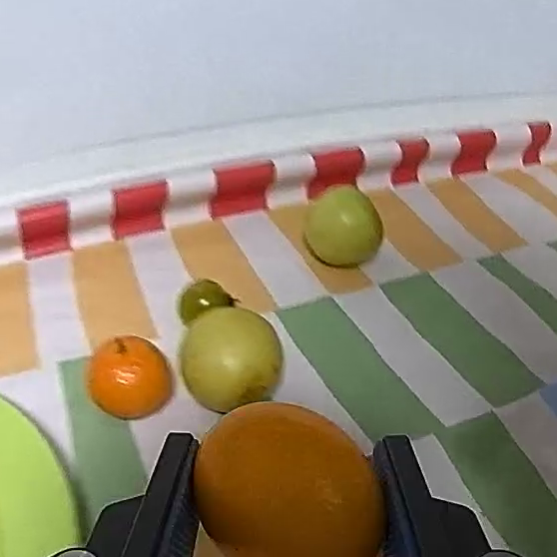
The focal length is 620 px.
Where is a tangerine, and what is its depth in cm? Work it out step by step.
Position in the image: (128, 375)
Opposite edges: (85, 381), (172, 375)
Apparent size = sqrt((172 - 85)^2 + (381 - 375)^2) = 87 px
Physical size: about 4.2 cm
Distance from the camera = focal length * physical size / apparent size = 620 * 4.2 / 87 = 29.9 cm
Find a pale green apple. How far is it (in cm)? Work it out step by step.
Position in the image: (231, 356)
Opposite edges: (180, 373), (281, 341)
Apparent size = sqrt((281 - 180)^2 + (373 - 341)^2) = 106 px
Physical size: about 4.9 cm
Distance from the camera = focal length * physical size / apparent size = 620 * 4.9 / 106 = 28.7 cm
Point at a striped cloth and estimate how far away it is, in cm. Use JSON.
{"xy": [493, 337], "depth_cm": 34.2}
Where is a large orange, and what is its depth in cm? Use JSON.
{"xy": [287, 497], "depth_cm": 9.8}
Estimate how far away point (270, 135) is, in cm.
43.8
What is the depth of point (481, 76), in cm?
48.8
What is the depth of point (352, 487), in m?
0.101
